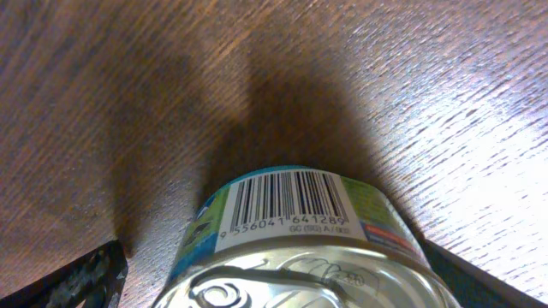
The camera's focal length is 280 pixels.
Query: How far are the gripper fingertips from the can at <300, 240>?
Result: 4.6 cm
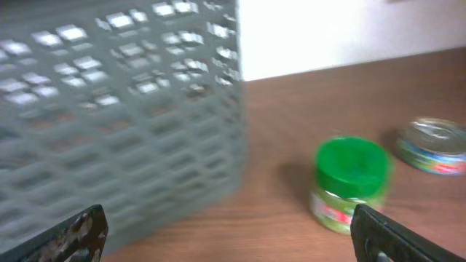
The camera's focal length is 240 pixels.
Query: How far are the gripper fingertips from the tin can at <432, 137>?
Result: 32.7 cm
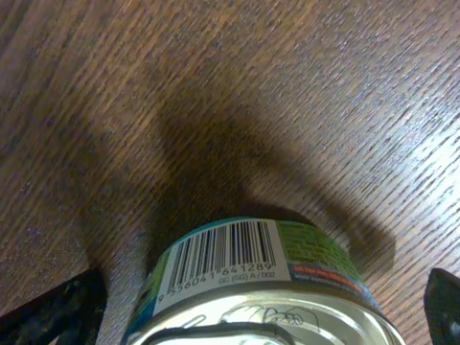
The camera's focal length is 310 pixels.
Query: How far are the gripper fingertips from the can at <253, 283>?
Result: 3.3 cm
